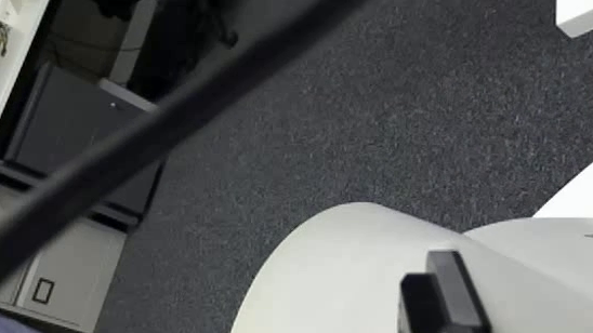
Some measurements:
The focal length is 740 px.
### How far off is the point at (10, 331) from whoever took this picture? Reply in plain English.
The distance between the lens and the point at (10, 331) is 3.04 m.

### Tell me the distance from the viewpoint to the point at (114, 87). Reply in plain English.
The point at (114, 87) sits 3.33 m from the camera.

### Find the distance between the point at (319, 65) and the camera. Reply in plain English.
The depth at the point at (319, 65) is 2.52 m.

